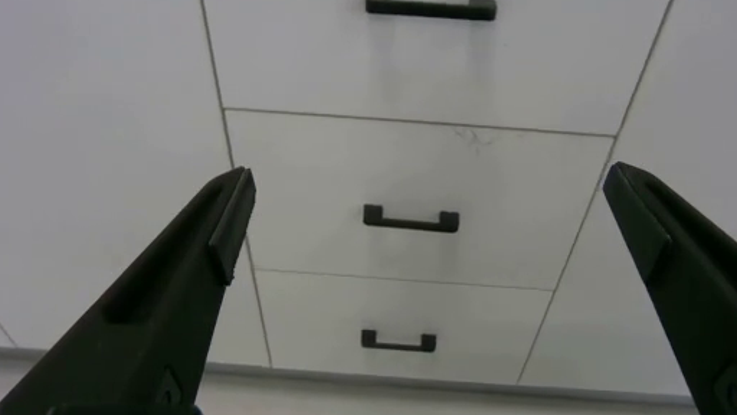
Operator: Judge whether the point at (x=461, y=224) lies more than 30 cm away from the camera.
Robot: yes
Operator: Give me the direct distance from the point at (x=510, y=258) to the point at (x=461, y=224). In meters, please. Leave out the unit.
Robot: 0.078
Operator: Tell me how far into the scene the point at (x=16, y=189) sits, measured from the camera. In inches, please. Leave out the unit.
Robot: 21.0
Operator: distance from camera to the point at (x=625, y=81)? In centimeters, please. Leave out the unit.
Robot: 39.1
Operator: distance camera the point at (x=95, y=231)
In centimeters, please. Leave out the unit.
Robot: 56.2
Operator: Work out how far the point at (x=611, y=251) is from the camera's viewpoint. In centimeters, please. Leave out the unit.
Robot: 51.1
